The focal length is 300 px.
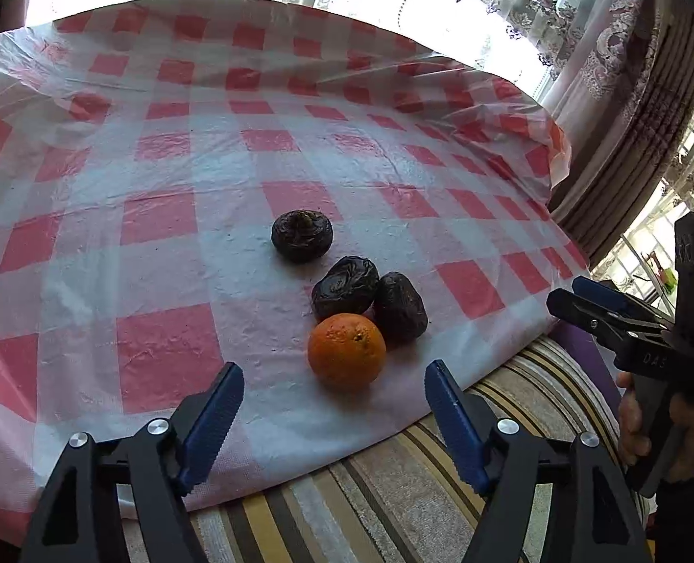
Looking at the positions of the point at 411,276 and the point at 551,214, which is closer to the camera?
the point at 411,276

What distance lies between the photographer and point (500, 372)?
19.8 centimetres

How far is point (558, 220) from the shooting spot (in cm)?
107.3

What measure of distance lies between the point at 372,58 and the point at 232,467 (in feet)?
2.27

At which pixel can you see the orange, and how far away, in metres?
[346, 350], 0.132 metres

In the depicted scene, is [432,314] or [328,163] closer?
[432,314]

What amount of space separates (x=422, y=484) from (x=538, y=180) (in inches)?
21.05

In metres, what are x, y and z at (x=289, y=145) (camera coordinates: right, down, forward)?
(-0.060, -0.146, 0.296)

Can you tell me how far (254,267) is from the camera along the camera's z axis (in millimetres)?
182

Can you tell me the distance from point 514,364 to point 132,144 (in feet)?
1.33

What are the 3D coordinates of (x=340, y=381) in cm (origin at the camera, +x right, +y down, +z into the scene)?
(-0.3, 4.6, 13.4)

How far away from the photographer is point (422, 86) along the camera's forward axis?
1.753 feet

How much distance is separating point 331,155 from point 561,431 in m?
0.33

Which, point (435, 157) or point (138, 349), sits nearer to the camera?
point (138, 349)

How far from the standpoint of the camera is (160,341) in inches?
5.19

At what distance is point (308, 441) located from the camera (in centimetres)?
12.6

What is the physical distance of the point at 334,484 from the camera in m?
0.11

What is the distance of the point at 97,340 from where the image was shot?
0.12 metres
